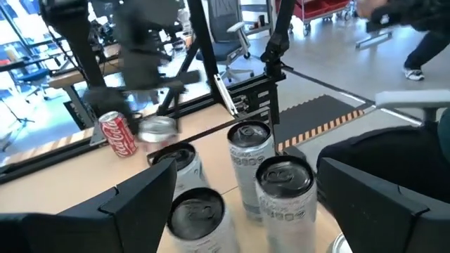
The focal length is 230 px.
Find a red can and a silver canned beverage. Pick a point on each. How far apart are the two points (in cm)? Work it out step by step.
Red can: at (114, 128), depth ≈ 61.0 cm
Silver canned beverage: at (286, 188), depth ≈ 20.0 cm
Difference in the image plane ≈ 35.8 cm
Depth difference = 61.0 − 20.0 = 41.0 cm
Total distance = √(difference in the image plane² + depth difference²) = √(35.8² + 41.0²) = 54.4 cm
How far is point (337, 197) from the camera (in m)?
0.092
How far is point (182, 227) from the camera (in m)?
0.190
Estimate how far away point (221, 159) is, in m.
0.595
